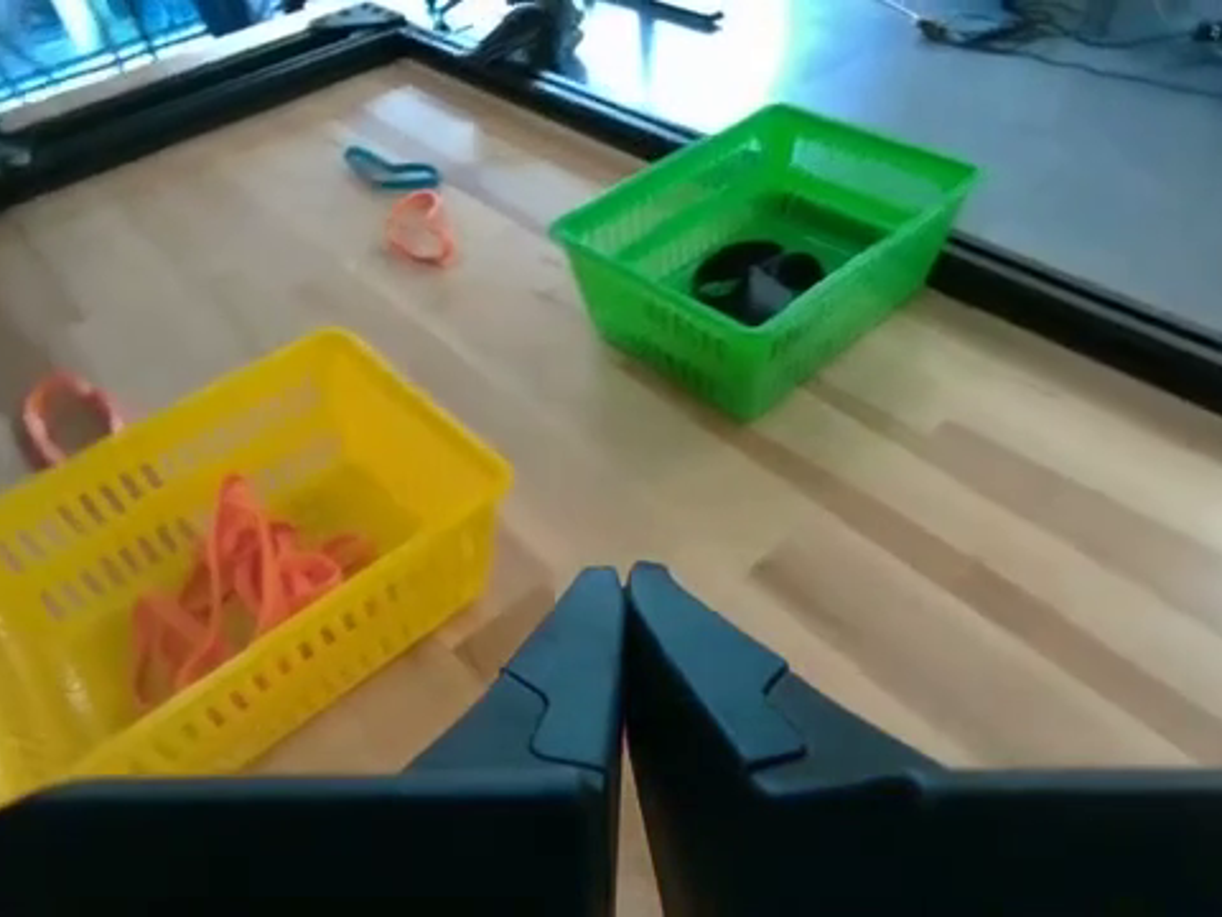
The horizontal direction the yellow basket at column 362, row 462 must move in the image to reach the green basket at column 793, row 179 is right.
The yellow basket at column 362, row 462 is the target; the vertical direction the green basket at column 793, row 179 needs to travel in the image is down.
